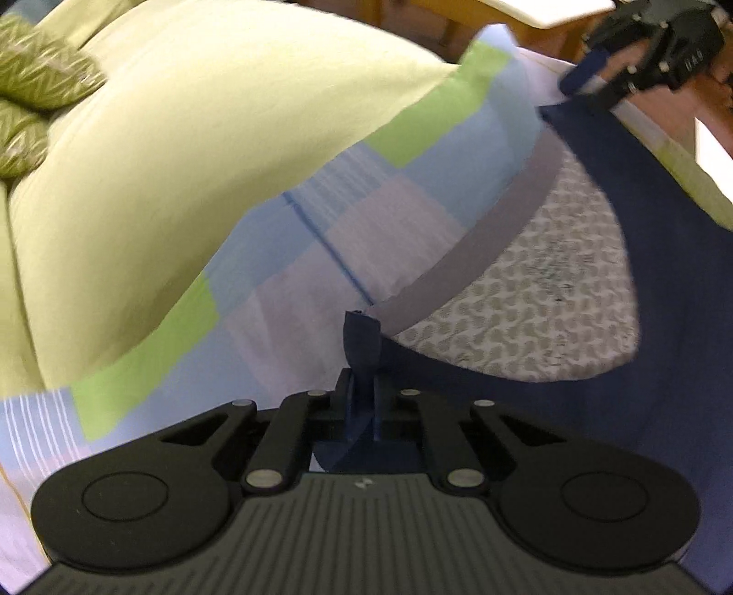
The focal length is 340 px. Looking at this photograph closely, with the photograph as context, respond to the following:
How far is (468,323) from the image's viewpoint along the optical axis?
0.15 m

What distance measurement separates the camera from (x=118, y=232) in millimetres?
214

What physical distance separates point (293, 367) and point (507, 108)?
191 mm

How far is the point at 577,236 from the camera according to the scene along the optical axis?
0.15 meters

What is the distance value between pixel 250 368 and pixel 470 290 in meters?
0.11

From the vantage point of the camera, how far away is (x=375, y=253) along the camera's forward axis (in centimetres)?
15.7

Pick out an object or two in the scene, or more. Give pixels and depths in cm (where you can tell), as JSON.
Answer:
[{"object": "wooden chair", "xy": [527, 18]}, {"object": "pastel patchwork quilt", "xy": [367, 228], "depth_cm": 16.0}]

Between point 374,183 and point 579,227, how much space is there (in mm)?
111

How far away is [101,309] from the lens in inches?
7.51

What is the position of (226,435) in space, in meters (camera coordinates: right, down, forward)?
(-0.035, 0.033, 0.074)

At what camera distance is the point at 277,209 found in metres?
0.17

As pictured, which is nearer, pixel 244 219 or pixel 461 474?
pixel 461 474

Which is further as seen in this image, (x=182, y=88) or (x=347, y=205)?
(x=182, y=88)

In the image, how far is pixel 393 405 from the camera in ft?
0.34

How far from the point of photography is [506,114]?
171 millimetres

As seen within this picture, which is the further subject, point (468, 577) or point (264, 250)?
point (264, 250)

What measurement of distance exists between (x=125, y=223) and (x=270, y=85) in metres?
0.17

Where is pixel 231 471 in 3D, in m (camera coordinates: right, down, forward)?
(-0.033, 0.041, 0.070)
